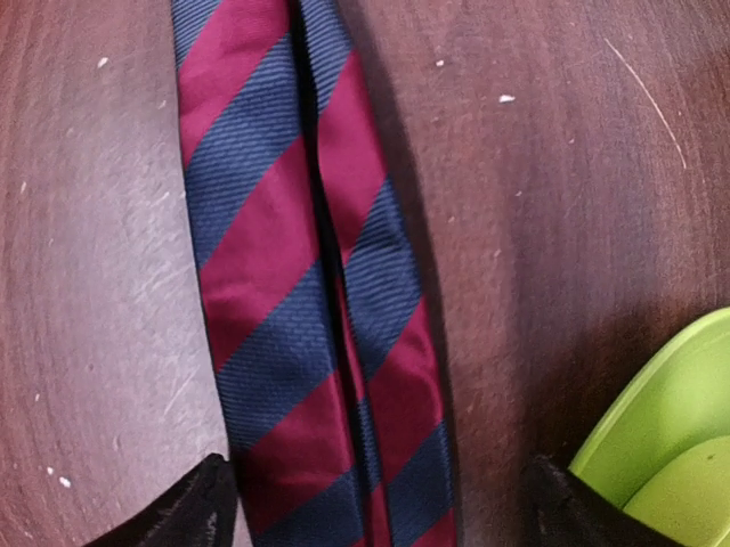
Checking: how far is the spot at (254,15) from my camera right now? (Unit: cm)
7.7 centimeters
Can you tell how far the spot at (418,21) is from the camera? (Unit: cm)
9.8 centimeters
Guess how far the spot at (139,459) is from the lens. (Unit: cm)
9.4 centimeters
